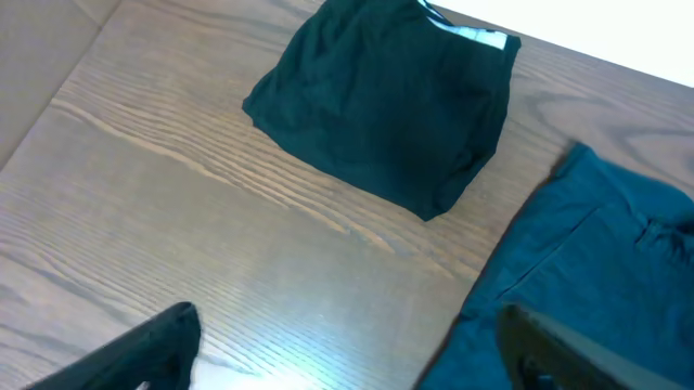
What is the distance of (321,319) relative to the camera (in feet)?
1.31

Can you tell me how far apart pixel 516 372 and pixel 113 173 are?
512 mm

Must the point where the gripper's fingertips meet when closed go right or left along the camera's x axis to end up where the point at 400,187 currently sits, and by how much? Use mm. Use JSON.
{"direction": "right", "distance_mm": 59}

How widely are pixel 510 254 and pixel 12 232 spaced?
2.006ft

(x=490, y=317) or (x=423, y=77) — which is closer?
(x=490, y=317)

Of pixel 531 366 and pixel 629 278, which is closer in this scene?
pixel 531 366

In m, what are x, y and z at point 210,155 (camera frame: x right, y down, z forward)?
(-0.179, -0.052, 0.455)

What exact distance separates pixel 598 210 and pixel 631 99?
6.46 inches

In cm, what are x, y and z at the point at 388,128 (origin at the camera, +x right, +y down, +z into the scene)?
(4.7, -8.0, 41.9)

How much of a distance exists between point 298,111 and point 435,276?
25.3cm

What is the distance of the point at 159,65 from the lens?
1.618 feet

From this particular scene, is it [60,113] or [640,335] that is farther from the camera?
[60,113]

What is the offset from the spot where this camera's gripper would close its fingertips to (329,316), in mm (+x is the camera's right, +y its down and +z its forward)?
(-22, 104, 303)

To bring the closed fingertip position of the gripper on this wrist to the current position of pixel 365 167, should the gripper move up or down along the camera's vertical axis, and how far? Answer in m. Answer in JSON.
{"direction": "up", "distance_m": 0.066}

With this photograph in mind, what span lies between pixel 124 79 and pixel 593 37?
63.1cm

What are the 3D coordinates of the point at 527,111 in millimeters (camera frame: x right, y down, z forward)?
(230, -109, 453)

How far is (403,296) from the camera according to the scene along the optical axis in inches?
15.79

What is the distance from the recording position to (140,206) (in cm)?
44.1

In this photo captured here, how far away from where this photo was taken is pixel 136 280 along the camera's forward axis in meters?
0.42

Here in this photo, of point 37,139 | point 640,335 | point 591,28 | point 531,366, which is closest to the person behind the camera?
point 531,366

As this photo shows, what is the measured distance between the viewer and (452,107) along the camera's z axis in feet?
1.36

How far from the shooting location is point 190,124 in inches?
18.41

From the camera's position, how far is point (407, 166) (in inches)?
15.77

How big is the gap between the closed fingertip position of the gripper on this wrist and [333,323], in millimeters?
321

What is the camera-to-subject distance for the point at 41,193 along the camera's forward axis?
1.478 feet

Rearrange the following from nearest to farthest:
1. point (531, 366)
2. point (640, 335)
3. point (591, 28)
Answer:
point (531, 366) < point (640, 335) < point (591, 28)

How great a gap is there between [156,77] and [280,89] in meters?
0.20
